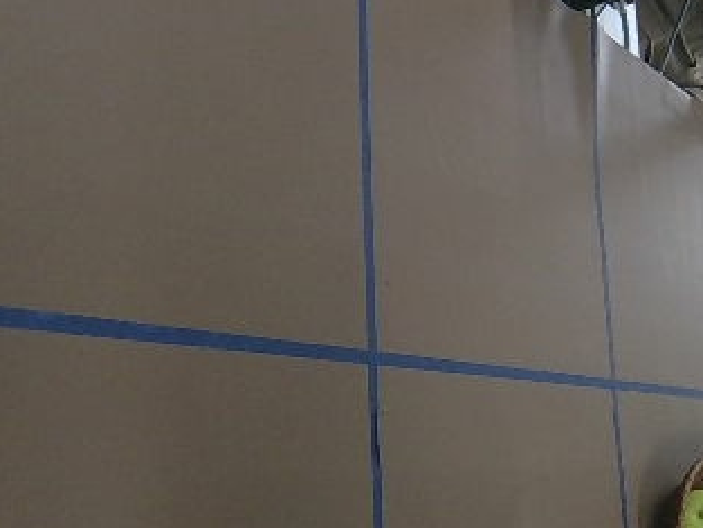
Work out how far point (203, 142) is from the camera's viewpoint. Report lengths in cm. 63.8
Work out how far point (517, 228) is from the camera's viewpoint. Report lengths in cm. 93.5
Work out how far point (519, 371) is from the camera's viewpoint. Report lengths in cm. 90.0
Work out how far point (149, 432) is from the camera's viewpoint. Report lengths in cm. 57.5
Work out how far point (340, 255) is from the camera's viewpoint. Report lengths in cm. 72.7
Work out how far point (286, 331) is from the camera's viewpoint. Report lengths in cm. 67.3
